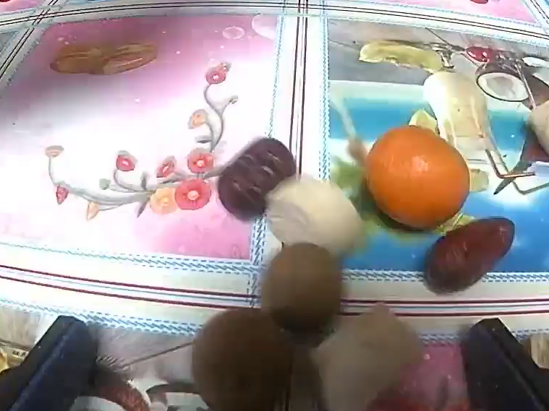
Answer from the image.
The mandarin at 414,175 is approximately 3.1 cm in width.
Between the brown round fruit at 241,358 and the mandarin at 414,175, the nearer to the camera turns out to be the brown round fruit.
